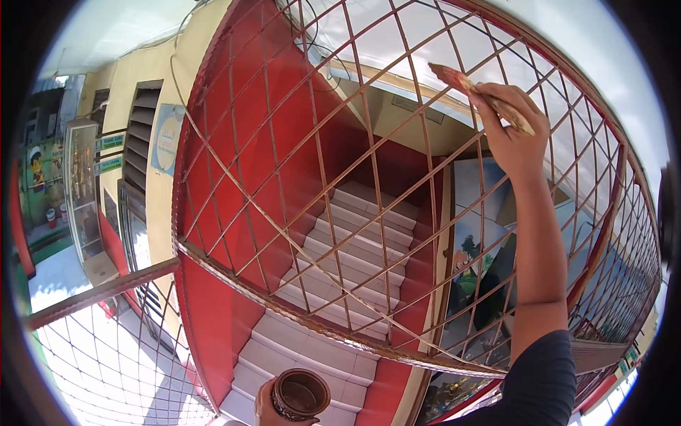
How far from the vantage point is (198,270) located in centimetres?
94.1

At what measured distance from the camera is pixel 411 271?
2.837m

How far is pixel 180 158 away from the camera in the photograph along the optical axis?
1.685ft

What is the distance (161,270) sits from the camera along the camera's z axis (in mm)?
496

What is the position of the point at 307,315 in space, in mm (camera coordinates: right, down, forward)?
(-94, 271, 555)

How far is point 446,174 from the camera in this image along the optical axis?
2539 mm

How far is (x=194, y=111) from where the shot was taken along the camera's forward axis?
0.479 metres

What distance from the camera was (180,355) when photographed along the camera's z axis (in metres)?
1.033

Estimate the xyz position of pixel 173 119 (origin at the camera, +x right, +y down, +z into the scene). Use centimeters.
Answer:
(-58.4, -34.1, 53.3)

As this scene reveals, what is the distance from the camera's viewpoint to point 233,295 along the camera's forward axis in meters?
1.214

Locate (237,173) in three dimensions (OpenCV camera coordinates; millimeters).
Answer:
(-264, -112, 500)

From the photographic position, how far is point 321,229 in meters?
3.091
